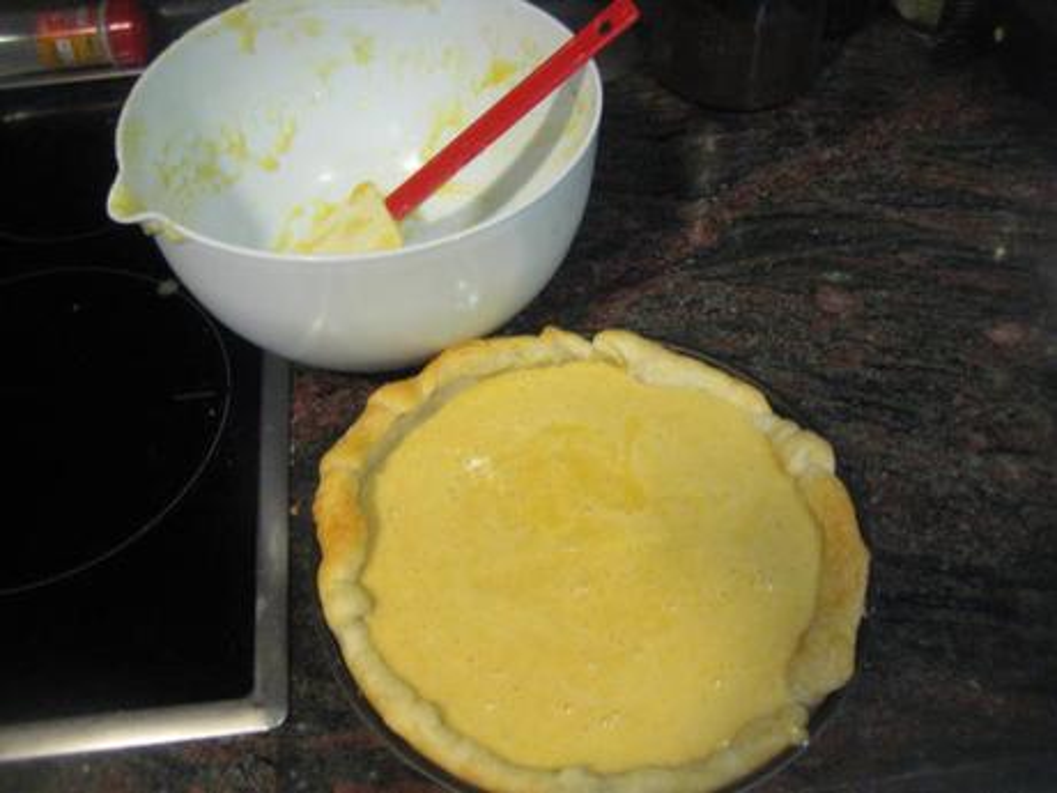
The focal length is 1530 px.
Input: What's the camera's distance to the pie dish?
Output: Roughly 67.8 cm.
Input: What's the camera's distance to the spot at pixel column 60, row 614?
Output: Roughly 69.7 cm.
Input: What's the camera's distance to the spot at pixel column 228, row 614?
Output: Roughly 69.3 cm.
Input: What's the camera's distance to the spot at pixel column 676, row 617?
Output: Roughly 66.1 cm.
Input: What's the camera's distance to the spot at pixel column 430, row 407?
Output: Roughly 73.8 cm.
Input: How far from the spot at pixel column 676, row 617 is the pie dish seen at column 587, row 568?
Output: Roughly 4.6 cm.
